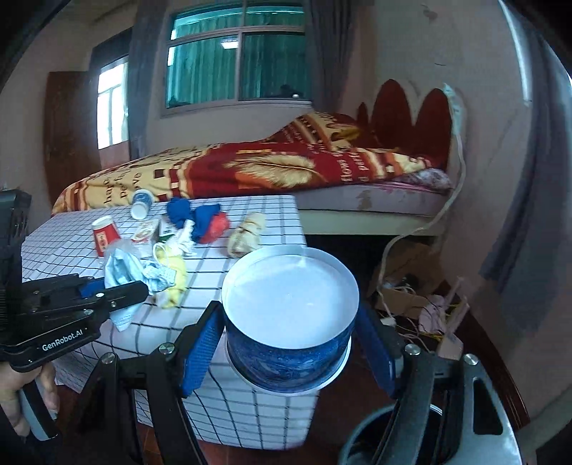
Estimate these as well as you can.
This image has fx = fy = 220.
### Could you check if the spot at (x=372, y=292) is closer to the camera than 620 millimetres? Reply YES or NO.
NO

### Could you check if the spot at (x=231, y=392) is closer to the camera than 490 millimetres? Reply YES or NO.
YES

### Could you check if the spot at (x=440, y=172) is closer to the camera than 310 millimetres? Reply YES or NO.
NO

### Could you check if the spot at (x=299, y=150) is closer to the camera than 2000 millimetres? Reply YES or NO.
YES

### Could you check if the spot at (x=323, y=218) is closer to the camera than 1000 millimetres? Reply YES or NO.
YES

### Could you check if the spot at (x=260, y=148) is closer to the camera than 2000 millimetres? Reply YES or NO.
YES

